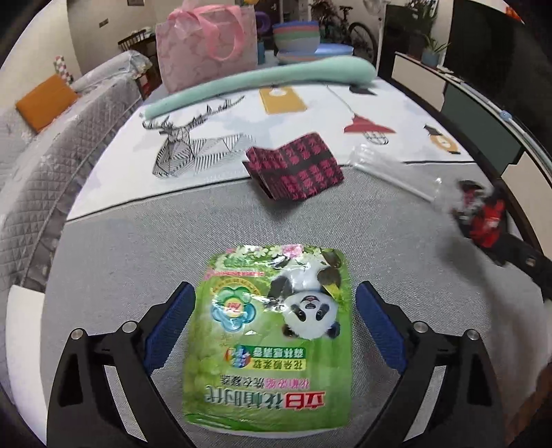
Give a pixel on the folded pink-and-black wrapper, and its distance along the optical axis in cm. (297, 171), 17.3 cm
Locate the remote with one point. This photo doesn't show any remote.
